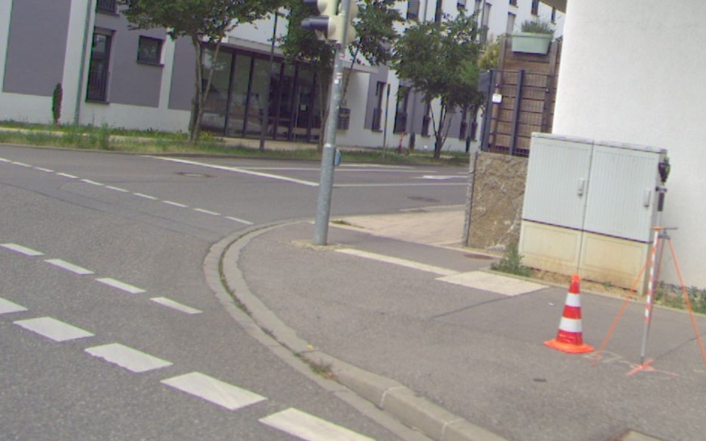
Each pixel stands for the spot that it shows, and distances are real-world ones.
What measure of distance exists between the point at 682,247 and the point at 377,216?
224 inches

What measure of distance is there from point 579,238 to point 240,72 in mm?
31923

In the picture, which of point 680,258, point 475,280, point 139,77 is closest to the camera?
point 475,280

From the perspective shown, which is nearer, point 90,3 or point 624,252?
point 624,252

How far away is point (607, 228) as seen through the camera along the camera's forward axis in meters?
8.44

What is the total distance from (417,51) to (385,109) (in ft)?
25.7

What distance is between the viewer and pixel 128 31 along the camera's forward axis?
1087 inches

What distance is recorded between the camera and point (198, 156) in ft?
73.6

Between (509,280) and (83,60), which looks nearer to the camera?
(509,280)

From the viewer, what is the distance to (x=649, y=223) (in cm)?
816

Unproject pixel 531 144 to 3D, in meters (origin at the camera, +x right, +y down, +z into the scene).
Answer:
(2.31, -0.93, 10.04)

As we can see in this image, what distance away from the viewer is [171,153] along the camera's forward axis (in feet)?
71.5

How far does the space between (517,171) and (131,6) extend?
53.5 ft

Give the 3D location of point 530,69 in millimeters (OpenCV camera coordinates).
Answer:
(2319, -1882, 10032)

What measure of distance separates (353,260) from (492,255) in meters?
2.19

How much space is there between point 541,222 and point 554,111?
1686 millimetres

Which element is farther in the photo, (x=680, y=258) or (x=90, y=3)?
(x=90, y=3)

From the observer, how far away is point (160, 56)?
29.0 m

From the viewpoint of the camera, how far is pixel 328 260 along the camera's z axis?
8579 millimetres

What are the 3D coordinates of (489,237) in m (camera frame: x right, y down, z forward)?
(1.79, 0.22, 10.27)

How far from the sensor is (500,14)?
157ft

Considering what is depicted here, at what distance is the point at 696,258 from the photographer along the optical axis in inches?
343

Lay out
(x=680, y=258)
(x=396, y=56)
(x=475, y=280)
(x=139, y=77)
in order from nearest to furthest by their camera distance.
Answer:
(x=475, y=280), (x=680, y=258), (x=139, y=77), (x=396, y=56)
